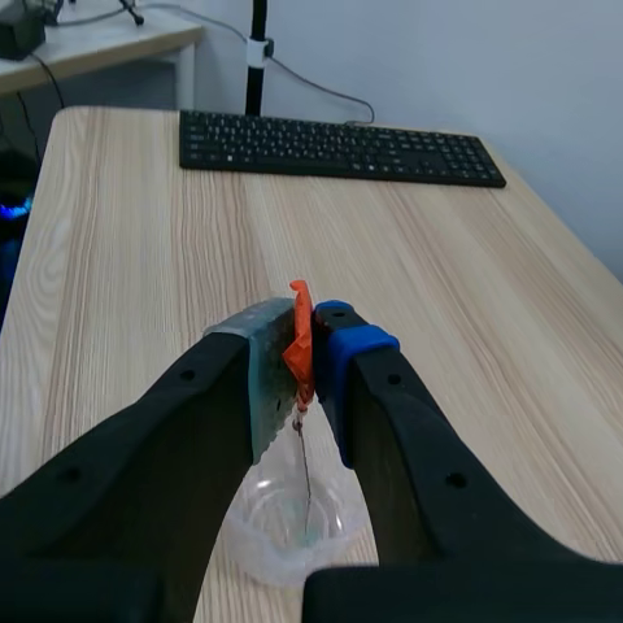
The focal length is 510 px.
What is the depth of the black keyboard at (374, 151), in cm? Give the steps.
True span ≈ 41.3 cm
Edges: (179, 139), (491, 159)
Apparent span = sqrt((491 - 179)^2 + (159 - 139)^2) = 313 px
Depth = focal length * true span / apparent span = 510 * 41.3 / 313 = 67.3 cm
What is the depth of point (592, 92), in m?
0.703
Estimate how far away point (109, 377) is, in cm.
35.6
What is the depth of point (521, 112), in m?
0.758
